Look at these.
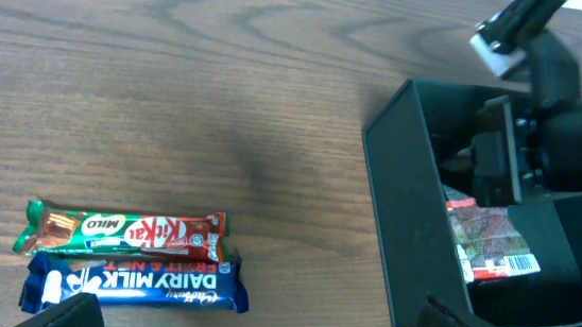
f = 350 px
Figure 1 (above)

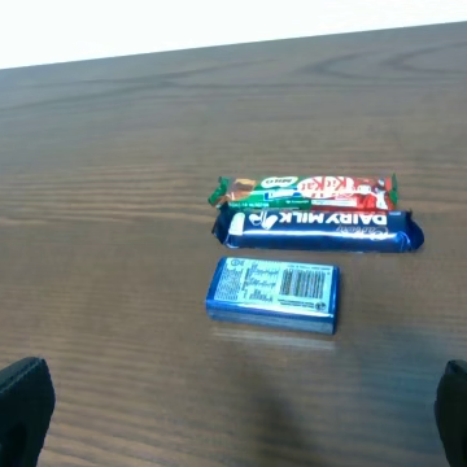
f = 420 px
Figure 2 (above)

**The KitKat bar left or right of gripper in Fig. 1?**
Left.

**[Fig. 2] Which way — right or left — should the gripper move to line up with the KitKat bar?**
Right.

